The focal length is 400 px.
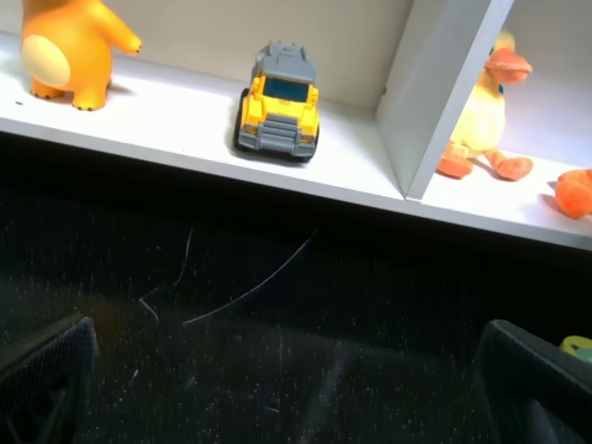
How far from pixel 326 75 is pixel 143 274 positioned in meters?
0.284

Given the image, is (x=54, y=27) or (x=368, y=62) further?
(x=368, y=62)

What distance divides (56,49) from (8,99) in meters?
0.066

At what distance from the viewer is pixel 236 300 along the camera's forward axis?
1.022ft

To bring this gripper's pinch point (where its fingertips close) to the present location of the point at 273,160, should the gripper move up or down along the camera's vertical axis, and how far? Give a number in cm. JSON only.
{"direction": "up", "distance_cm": 8.3}

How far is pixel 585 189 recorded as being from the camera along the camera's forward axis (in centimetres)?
34.8

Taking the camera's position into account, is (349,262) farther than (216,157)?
Yes

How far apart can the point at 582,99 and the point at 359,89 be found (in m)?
0.219

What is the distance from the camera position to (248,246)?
37.1 cm

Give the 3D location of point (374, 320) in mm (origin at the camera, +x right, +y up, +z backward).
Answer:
(63, -80, -331)

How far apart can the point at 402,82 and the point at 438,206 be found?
13.1cm

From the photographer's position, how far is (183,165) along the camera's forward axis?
0.294 m

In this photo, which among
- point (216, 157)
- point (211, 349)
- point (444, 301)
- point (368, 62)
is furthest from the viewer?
point (368, 62)

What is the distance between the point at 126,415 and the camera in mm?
219

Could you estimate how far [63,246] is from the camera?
12.33 inches

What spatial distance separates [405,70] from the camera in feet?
1.245

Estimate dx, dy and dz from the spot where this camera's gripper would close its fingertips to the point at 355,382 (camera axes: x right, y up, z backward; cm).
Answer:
(4.8, -7.4, -18.1)

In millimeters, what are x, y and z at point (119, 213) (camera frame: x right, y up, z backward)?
(-167, 7, -363)

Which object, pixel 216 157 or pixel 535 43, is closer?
pixel 216 157

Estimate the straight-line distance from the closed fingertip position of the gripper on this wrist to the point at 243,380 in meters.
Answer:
0.176

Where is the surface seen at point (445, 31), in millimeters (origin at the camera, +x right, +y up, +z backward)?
(109, 140, -302)

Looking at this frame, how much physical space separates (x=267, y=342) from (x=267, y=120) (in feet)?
0.521

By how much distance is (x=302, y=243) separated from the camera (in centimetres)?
39.3

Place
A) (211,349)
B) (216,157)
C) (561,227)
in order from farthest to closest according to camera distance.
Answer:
(561,227), (216,157), (211,349)

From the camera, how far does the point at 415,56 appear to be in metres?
0.361

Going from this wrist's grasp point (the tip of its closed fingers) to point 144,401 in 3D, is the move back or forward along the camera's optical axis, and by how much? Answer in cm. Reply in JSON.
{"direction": "forward", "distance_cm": 13.2}

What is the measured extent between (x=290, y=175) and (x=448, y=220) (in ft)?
0.422
